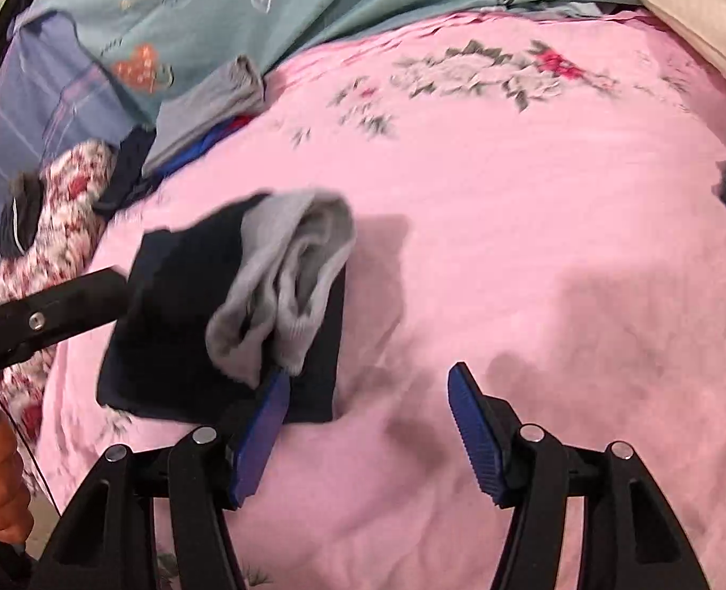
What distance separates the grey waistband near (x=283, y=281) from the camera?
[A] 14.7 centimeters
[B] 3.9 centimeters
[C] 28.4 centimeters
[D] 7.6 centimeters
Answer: A
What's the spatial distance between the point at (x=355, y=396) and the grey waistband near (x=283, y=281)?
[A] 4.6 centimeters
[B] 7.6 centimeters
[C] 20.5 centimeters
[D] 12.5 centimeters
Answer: B
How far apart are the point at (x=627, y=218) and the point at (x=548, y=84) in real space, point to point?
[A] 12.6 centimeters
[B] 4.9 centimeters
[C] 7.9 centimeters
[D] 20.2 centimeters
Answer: D
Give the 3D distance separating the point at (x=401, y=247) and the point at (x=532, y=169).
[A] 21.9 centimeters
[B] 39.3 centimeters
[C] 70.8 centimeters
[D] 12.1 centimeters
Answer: D
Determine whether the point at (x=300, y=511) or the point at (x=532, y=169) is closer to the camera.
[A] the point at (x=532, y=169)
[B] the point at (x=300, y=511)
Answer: B
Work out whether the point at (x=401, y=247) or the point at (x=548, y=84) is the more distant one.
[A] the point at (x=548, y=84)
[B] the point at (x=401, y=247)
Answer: A
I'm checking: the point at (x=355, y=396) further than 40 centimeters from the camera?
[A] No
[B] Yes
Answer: A
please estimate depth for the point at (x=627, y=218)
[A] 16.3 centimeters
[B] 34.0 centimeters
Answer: A
